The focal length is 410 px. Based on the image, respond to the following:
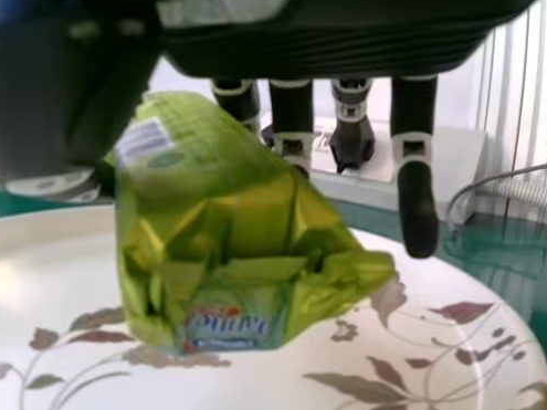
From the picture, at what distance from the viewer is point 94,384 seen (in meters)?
0.122

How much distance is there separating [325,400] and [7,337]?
4.69 inches

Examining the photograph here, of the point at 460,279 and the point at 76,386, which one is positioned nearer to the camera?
the point at 76,386

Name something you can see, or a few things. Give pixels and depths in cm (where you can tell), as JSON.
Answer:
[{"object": "floral plate", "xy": [213, 408], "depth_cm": 11.8}, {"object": "packet", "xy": [229, 237]}]

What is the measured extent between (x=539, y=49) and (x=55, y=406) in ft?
1.743

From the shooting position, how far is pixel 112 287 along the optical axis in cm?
19.4

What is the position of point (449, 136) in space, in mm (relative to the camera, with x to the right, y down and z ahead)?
(204, -80, 453)

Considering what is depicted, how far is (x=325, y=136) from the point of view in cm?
50.6

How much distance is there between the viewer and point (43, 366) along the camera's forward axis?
0.125 metres

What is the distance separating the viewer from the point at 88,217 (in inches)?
10.76

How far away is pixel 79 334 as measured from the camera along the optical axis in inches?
5.86

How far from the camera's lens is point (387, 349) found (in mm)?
155

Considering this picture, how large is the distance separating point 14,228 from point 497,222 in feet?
1.442

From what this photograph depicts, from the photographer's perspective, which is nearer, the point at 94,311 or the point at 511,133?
the point at 94,311

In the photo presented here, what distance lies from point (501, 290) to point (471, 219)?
0.672 ft

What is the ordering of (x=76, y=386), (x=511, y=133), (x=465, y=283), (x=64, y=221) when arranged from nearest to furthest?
(x=76, y=386) → (x=465, y=283) → (x=64, y=221) → (x=511, y=133)

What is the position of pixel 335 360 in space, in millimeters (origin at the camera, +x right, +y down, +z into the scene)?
(22, 58, 147)

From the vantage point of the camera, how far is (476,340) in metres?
0.155
